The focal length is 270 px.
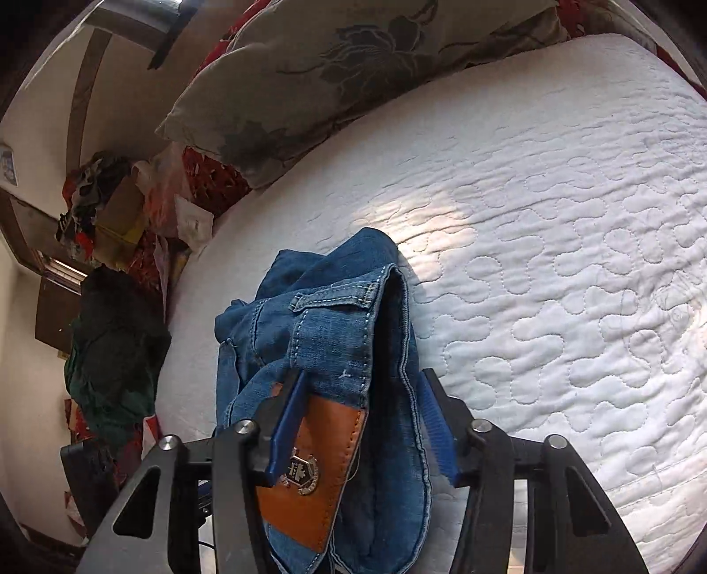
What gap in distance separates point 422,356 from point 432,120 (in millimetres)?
242

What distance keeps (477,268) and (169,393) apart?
643 mm

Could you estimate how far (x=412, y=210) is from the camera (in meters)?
0.209

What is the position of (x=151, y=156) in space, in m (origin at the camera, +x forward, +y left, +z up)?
(0.683, 0.786, 0.556)

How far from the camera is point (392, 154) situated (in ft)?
0.822

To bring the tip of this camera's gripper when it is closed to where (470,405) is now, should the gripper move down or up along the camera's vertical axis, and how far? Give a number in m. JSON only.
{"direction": "down", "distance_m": 0.023}

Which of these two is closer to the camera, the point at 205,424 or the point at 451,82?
the point at 451,82

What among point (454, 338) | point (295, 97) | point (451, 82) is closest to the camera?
point (454, 338)

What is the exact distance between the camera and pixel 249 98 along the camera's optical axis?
293 mm

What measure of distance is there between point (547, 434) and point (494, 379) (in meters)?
0.047

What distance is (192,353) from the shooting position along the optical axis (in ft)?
1.403

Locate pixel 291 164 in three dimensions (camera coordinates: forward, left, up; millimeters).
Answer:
(423, 120, 244)

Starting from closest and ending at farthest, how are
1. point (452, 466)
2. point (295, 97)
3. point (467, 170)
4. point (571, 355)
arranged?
point (452, 466)
point (571, 355)
point (467, 170)
point (295, 97)

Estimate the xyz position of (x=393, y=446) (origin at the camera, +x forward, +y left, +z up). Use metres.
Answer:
(0.120, -0.016, -0.070)

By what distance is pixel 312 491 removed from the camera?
0.311 feet

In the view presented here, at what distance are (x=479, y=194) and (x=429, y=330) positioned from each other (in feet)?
0.351

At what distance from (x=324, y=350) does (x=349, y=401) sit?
2.5 cm

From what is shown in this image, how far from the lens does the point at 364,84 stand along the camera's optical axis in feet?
0.951

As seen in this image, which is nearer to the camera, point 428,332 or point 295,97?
point 428,332

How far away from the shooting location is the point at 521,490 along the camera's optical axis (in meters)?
0.102

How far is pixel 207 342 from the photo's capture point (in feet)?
1.274

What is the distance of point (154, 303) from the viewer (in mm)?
700

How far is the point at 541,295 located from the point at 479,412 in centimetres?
7.6

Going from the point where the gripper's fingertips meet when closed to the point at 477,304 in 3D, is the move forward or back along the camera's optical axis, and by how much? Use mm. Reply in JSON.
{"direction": "forward", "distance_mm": 27}

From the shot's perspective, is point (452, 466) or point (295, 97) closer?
point (452, 466)

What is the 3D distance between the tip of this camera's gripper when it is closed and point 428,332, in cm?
6.3

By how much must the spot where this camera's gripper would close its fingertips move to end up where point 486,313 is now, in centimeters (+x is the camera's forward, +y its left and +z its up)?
(2.1, -7.5, 3.0)
